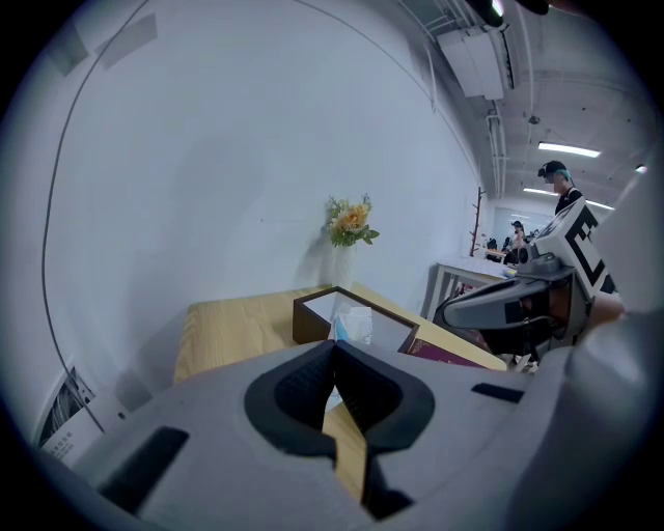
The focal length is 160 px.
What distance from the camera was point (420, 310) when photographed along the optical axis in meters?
1.196

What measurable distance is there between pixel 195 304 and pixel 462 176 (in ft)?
7.527

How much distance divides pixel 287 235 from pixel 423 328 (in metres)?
0.465

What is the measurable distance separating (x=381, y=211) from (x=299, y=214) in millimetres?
383

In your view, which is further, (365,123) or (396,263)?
(396,263)

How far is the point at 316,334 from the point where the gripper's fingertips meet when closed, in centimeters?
15.1

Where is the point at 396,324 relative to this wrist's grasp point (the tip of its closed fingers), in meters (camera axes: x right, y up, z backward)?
(0.114, -0.051, -0.150)

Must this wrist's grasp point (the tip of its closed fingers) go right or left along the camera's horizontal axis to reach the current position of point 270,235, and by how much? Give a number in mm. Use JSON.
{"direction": "left", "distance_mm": 174}

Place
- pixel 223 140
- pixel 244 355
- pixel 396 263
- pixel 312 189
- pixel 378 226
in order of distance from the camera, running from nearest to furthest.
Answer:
1. pixel 244 355
2. pixel 223 140
3. pixel 312 189
4. pixel 378 226
5. pixel 396 263

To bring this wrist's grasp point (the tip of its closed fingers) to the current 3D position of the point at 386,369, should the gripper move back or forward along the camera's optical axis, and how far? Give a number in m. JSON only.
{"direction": "back", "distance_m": 0.049}

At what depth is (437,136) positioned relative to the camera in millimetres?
829

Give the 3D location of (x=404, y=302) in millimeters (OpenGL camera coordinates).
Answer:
(496, -240, -965)

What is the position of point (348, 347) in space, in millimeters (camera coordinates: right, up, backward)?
(12, -53, -95)

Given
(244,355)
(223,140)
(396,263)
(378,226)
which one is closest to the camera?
(244,355)

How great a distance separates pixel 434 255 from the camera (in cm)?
109.3

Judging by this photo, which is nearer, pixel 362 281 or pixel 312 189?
pixel 312 189

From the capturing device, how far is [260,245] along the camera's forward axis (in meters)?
0.412

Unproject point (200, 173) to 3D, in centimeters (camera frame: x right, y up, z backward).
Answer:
(-30.5, 22.1, -27.7)

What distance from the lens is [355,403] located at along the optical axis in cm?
7.7

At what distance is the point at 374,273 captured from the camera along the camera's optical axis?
71.2 centimetres

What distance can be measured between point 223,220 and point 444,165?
4.948 ft

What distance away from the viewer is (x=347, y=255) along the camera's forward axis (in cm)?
47.4

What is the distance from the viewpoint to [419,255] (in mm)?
945

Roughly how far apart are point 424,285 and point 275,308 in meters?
1.147

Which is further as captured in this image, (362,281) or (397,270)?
(397,270)

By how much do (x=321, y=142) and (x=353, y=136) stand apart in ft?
0.504

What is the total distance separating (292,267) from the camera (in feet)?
1.583
